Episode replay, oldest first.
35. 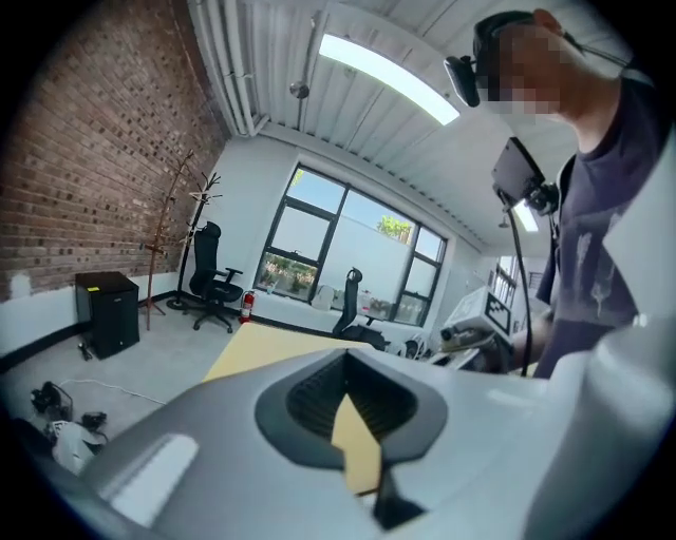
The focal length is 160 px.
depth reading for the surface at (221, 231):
1.87 m
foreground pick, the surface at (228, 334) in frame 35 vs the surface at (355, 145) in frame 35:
the surface at (228, 334) in frame 35
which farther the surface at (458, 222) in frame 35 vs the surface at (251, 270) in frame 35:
the surface at (458, 222) in frame 35
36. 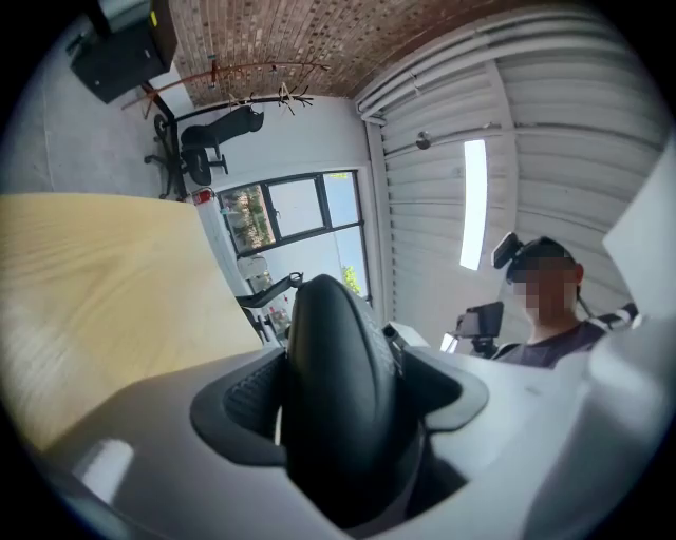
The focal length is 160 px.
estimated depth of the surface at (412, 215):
2.24 m
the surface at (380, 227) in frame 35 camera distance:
2.86 m
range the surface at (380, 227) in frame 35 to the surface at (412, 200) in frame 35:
0.77 m
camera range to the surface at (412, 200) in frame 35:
2.59 m
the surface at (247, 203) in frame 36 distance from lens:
1.96 m
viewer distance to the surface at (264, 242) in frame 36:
2.22 m
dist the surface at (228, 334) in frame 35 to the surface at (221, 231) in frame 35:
1.38 m
